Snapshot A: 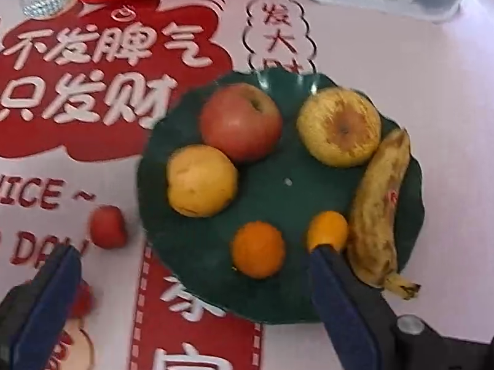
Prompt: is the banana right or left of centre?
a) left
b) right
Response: b)

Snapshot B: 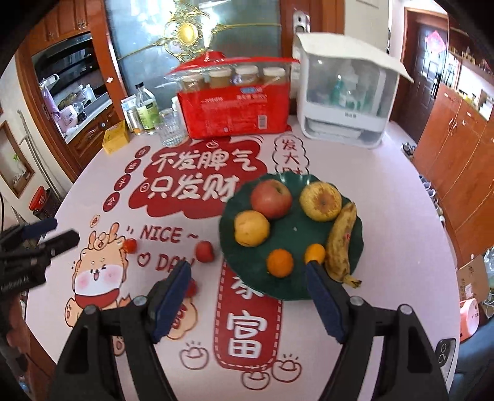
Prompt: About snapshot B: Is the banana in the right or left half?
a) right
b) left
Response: a)

